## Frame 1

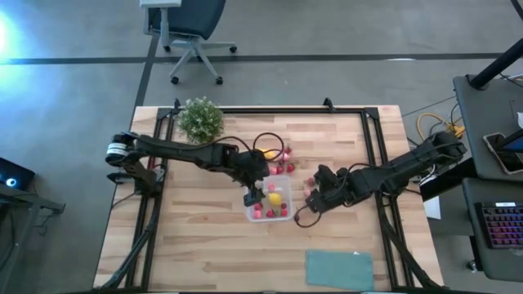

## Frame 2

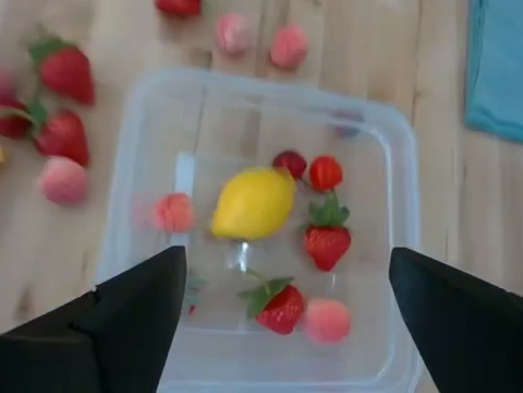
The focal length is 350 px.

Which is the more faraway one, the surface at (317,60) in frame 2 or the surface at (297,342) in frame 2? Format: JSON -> {"value": "surface at (317,60) in frame 2"}
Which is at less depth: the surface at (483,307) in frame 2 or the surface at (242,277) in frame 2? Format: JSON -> {"value": "surface at (483,307) in frame 2"}
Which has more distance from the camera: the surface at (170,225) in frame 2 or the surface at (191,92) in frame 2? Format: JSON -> {"value": "surface at (191,92) in frame 2"}
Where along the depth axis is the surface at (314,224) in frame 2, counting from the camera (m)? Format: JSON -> {"value_m": 0.241}
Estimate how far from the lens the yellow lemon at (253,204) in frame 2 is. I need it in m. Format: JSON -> {"value_m": 0.217}
